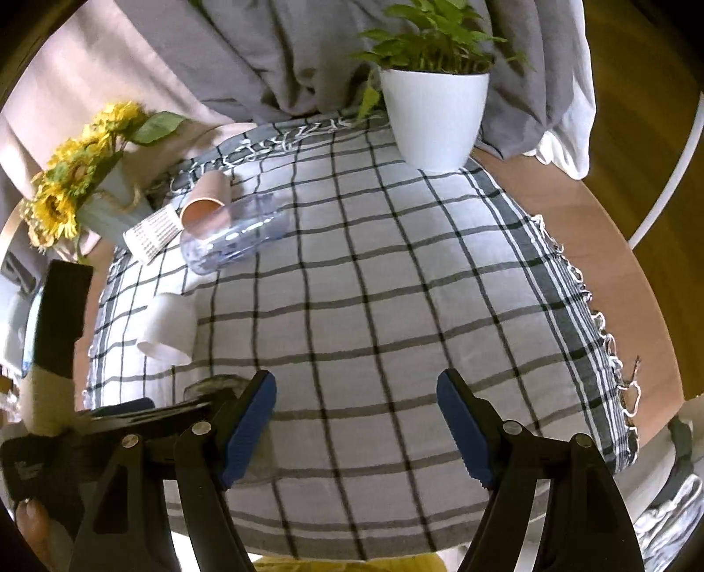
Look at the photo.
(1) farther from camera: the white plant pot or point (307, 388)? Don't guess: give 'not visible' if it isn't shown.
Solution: the white plant pot
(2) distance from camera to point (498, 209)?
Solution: 28.2 cm
